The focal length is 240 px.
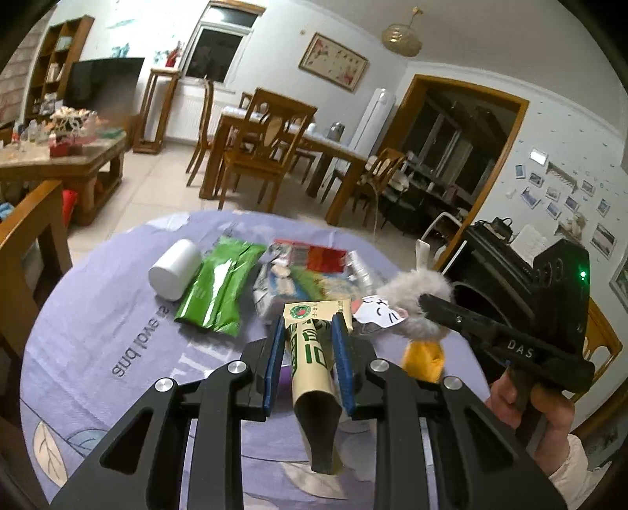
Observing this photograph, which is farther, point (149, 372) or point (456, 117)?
point (456, 117)

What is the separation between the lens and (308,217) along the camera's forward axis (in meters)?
2.410

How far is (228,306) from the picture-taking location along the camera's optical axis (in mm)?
203

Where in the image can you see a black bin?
(483,305)

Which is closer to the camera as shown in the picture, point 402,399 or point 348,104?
point 402,399

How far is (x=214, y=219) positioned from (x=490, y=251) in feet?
6.613

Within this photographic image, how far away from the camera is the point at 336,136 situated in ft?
7.943

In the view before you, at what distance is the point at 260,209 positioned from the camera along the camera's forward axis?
211.1 centimetres

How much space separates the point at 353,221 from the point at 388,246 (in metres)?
0.510

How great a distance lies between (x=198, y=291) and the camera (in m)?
0.202

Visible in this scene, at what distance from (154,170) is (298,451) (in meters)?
2.644

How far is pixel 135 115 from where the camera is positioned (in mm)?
1897

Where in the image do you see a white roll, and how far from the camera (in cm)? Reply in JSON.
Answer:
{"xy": [174, 268], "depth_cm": 19.0}

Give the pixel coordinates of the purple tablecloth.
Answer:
[98, 345]

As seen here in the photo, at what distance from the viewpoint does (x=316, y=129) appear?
10.784ft

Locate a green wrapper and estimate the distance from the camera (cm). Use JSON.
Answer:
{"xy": [219, 290], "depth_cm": 21.2}

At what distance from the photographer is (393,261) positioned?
7.837 feet

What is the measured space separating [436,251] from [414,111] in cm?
239.7

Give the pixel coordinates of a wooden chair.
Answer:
[28,250]

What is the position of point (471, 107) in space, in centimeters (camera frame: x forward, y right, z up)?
(272.8, 270.2, 258.9)

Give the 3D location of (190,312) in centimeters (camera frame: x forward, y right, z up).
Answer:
(18.8, -10.1, -4.2)

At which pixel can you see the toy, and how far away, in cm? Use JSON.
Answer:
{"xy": [416, 302], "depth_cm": 15.5}

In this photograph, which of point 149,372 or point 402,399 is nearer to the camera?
point 402,399
